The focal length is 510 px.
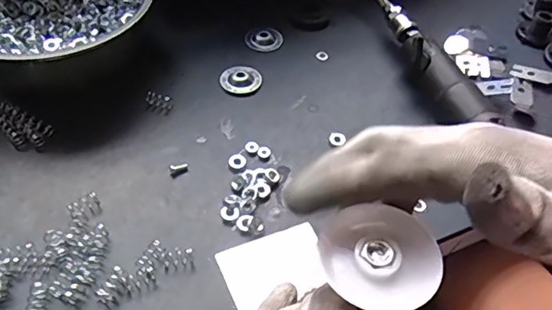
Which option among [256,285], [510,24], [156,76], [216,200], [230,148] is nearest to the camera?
[256,285]

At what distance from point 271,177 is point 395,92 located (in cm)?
17.0

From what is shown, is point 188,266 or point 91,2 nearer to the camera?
point 188,266

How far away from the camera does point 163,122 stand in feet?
1.497

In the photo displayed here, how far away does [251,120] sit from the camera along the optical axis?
46.2 cm

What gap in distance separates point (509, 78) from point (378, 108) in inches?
5.50

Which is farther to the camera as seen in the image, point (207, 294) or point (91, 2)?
point (91, 2)

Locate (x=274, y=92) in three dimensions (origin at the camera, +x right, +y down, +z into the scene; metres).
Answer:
(-0.002, -0.060, 0.491)

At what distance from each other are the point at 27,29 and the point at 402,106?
357 millimetres

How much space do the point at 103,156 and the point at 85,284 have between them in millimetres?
119

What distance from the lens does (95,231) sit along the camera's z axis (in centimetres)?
36.8

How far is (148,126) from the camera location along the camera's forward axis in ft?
1.485

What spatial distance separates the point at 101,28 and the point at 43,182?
16.5 cm

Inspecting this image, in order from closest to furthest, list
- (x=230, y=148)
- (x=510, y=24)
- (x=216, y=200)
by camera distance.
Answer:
(x=216, y=200) < (x=230, y=148) < (x=510, y=24)

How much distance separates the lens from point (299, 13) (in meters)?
0.567

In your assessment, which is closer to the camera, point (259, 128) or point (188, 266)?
point (188, 266)

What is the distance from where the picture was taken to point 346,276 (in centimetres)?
20.5

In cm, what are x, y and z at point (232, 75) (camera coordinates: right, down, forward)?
(-4.2, -7.7, 49.5)

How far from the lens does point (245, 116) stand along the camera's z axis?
0.466 m

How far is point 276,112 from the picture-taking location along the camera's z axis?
1.553 feet

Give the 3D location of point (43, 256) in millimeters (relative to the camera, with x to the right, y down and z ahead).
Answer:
(-161, 70, 357)

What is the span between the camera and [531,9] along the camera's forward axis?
600mm

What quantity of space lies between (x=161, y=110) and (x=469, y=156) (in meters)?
0.321
